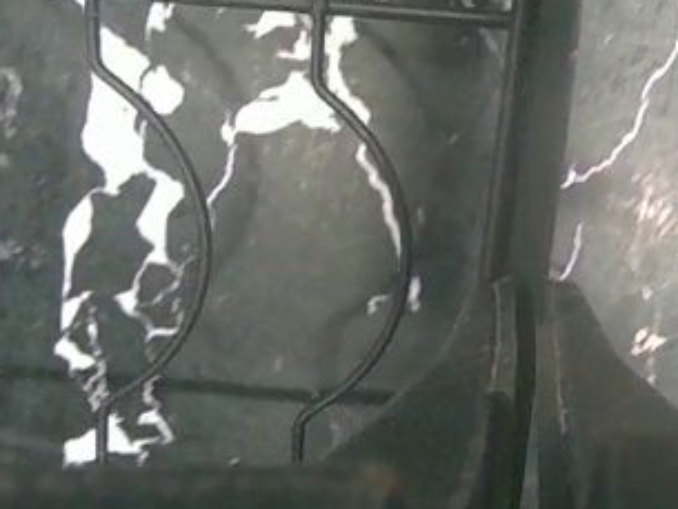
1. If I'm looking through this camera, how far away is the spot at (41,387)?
21.7 centimetres
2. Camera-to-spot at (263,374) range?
21.0 centimetres
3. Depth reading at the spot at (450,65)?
18.0 centimetres
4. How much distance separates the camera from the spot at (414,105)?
18.4 centimetres
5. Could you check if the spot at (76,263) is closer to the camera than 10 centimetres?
nope
